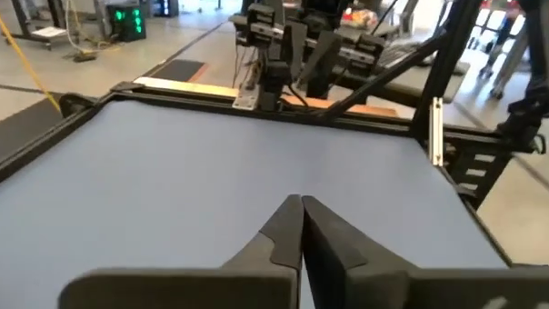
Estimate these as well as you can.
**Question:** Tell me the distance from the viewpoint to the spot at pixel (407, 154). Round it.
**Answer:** 63 centimetres.

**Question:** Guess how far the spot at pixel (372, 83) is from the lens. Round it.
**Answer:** 65 centimetres.

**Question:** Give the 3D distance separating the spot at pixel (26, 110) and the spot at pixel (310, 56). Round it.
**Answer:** 274 centimetres.

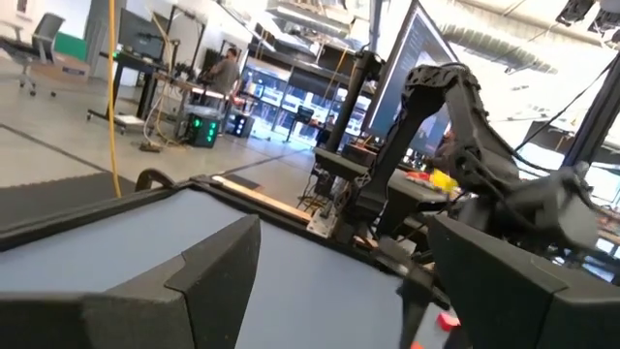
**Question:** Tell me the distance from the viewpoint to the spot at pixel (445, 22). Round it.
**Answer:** 409 centimetres.

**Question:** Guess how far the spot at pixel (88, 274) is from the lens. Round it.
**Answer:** 35 centimetres.

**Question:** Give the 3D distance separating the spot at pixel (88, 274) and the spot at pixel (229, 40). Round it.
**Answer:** 566 centimetres.

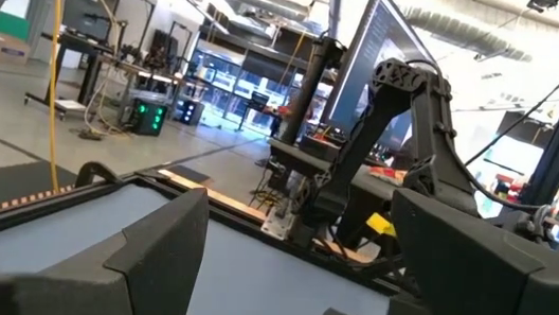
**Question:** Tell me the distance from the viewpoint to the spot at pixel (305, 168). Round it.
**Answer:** 107 centimetres.

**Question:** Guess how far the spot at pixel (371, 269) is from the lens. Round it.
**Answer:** 69 centimetres.

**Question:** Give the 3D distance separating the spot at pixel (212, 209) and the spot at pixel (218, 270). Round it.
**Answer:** 20 centimetres.

